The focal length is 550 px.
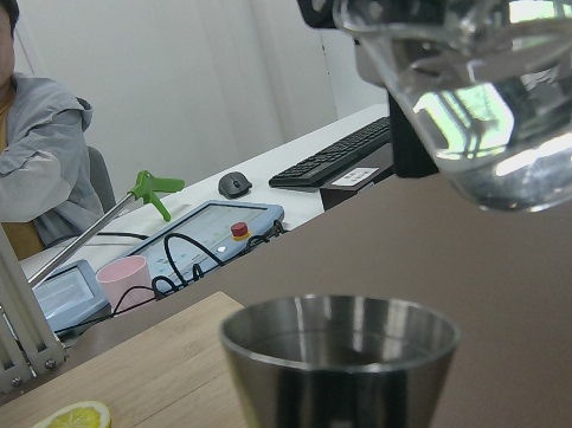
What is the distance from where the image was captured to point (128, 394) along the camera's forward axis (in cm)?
46.0

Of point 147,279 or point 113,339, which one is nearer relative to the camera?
point 113,339

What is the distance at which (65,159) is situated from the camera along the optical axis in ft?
4.098

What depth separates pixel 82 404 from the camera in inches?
17.68

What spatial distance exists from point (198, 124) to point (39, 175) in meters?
1.564

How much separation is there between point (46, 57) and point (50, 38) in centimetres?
7.8

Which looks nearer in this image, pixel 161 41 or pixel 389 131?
pixel 389 131

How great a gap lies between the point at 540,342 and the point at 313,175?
75.9 centimetres

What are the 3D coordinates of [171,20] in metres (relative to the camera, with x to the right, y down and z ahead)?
(-0.528, -0.891, 2.546)

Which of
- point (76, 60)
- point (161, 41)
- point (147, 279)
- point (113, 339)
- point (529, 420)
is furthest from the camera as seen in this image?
point (161, 41)

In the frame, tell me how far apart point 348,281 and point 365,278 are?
18 mm

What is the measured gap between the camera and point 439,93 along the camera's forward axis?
0.491 ft

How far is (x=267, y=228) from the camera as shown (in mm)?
945

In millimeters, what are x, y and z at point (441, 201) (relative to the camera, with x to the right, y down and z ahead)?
(198, -16, 703)

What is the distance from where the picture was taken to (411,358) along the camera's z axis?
15.9 centimetres

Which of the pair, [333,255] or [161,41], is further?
[161,41]

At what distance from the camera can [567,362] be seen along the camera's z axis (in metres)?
0.398

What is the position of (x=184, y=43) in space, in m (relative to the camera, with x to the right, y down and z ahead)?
(-0.479, -0.805, 2.601)

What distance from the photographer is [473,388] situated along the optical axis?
0.397m

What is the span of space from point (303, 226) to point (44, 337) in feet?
1.120

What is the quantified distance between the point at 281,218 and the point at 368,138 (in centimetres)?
39.3

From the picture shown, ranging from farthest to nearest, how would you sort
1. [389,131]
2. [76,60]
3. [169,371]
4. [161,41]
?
[161,41] > [76,60] > [389,131] > [169,371]

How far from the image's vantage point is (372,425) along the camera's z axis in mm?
111
